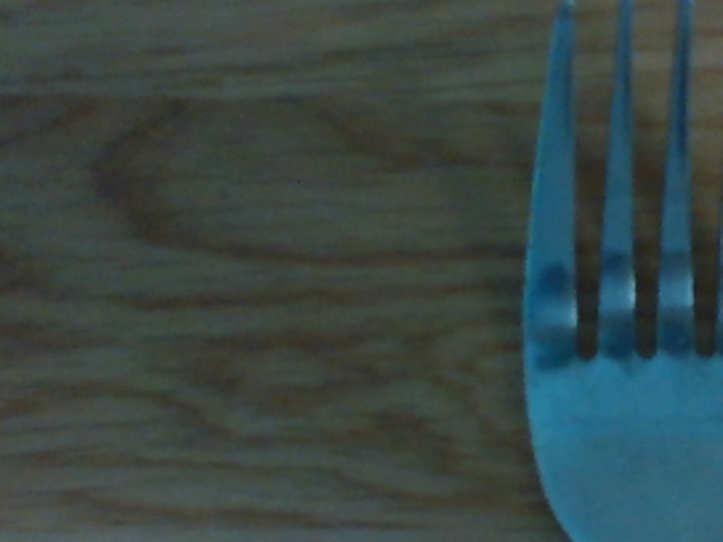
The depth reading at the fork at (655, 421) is 17.5cm.
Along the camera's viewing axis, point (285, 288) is 18.7cm out.
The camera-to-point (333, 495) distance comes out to 18.1cm.
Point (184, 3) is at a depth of 19.5cm.
